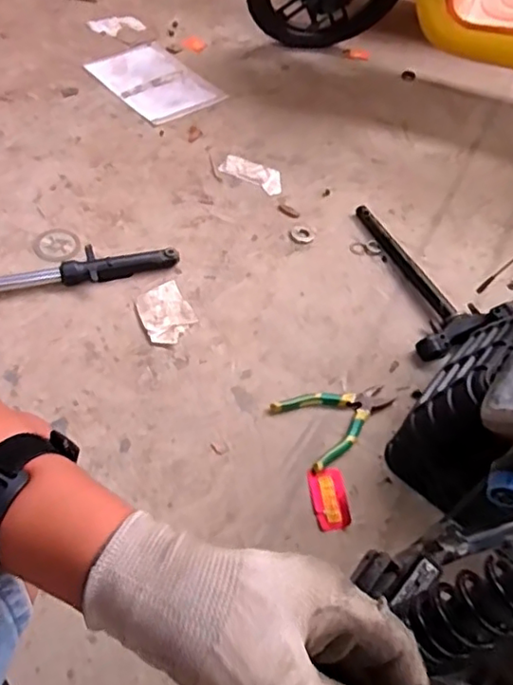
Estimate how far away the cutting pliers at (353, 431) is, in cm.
94.3
